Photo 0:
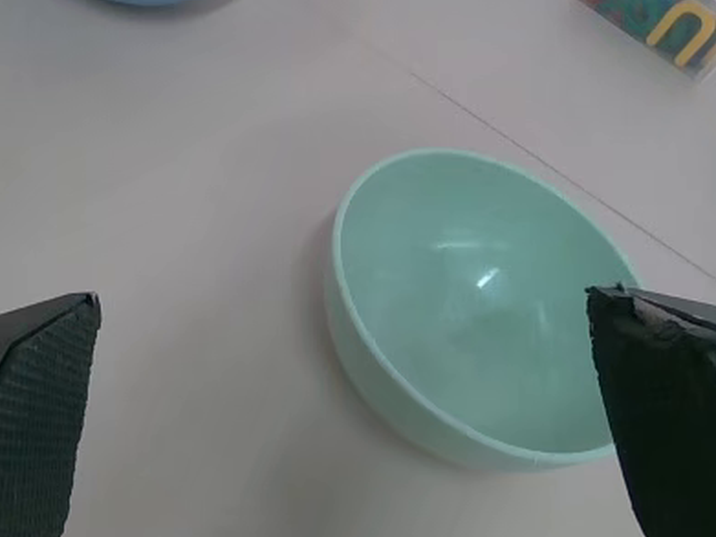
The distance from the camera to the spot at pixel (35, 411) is 3.0 in.
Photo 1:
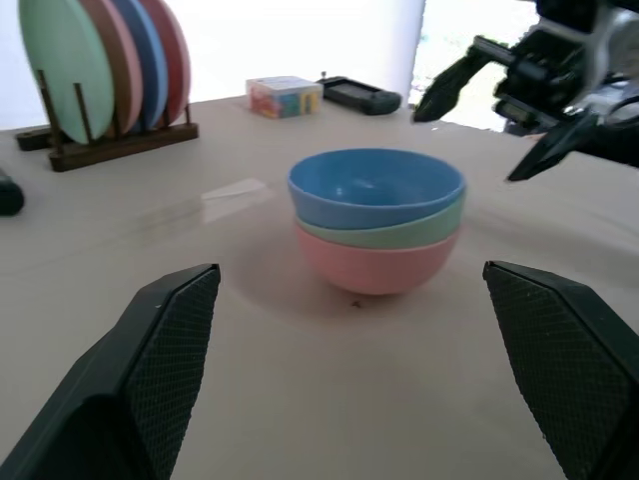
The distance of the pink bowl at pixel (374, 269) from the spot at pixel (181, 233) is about 7.8 in.
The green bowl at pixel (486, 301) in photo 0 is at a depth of 12.6 in.
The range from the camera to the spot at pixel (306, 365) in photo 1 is 9.6 in.
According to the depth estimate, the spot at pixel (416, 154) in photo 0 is 11.4 in from the camera.
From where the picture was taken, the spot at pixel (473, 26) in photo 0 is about 19.5 in away.
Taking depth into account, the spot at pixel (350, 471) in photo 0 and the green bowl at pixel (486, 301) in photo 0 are 4.1 in apart.
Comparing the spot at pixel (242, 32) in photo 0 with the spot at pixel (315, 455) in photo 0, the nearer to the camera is the spot at pixel (315, 455) in photo 0.
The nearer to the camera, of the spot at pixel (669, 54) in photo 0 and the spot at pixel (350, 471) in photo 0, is the spot at pixel (350, 471) in photo 0.
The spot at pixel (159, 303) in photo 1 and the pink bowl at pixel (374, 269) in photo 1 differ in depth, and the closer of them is the spot at pixel (159, 303) in photo 1.
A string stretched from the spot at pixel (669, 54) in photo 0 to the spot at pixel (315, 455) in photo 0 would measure 18.6 in.
